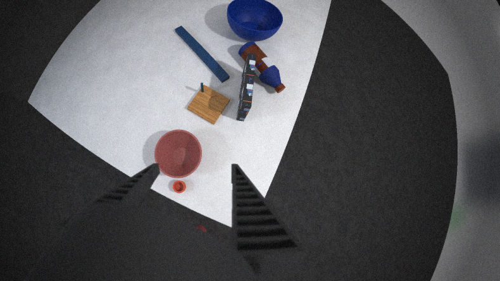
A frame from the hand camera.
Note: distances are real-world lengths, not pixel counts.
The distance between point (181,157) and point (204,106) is 0.15 m.
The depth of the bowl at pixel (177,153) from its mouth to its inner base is 0.05 m.
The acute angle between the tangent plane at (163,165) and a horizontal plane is 63 deg.
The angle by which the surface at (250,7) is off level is 72 deg.
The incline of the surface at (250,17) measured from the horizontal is 50 deg.
